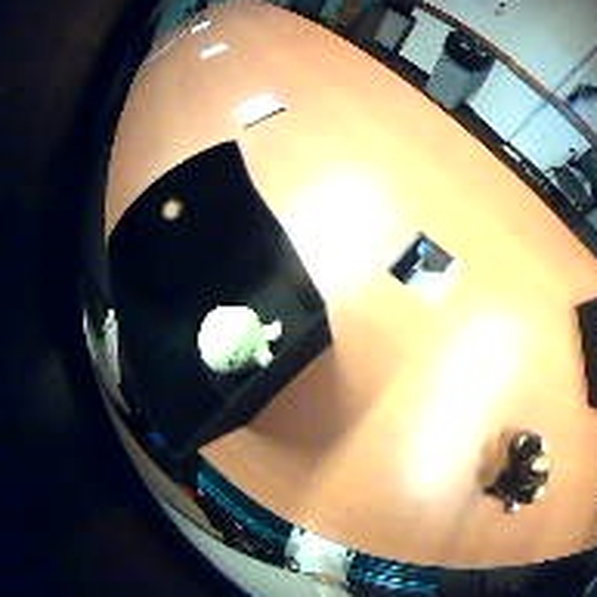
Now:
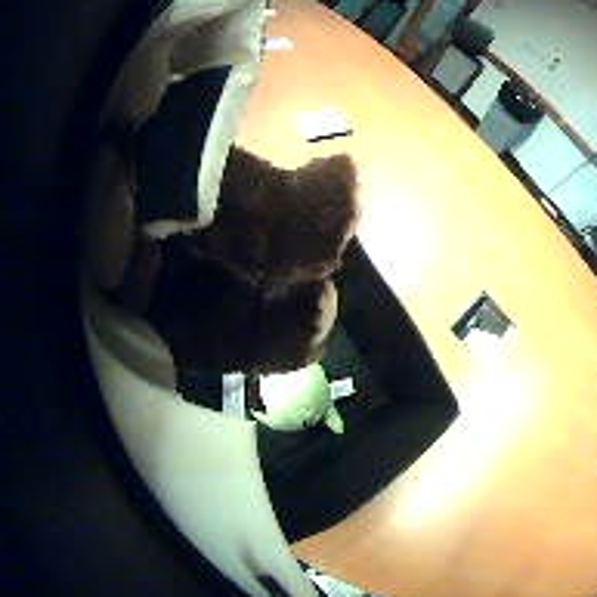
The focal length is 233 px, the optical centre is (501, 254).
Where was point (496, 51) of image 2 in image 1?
[438, 4]
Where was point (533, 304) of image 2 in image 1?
[476, 239]
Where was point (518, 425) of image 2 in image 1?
[467, 356]
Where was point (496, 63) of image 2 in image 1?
[440, 15]
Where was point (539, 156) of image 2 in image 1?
[495, 103]
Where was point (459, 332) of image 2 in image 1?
[400, 274]
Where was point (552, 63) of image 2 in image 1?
[498, 9]
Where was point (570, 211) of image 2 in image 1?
[534, 155]
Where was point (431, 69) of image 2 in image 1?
[372, 32]
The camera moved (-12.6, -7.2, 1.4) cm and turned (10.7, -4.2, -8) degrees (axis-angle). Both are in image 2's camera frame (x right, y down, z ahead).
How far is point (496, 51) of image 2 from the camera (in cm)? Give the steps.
Same point in image 1: (438, 4)
Lens distortion: too large to triangulate
Depth ~ 223.3 cm
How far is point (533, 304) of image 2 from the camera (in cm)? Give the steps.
Same point in image 1: (476, 239)
Lens distortion: small
With the camera's turn undone = (476, 239) rotated by (-10.7, 4.2, 8) degrees = (492, 280)
Shift in x = 492 - 533 = -41 px
Pixels from centre = 492 - 501 = -9 px
Depth = (focal length * move right - pixels from centre * move ahead) / shift = (233 * (-12.6) - (-9) * 1.4) / (-41) = (-2935.8 - (-12.6)) / (-41) = -2923.2 / (-41) = 71.3 cm
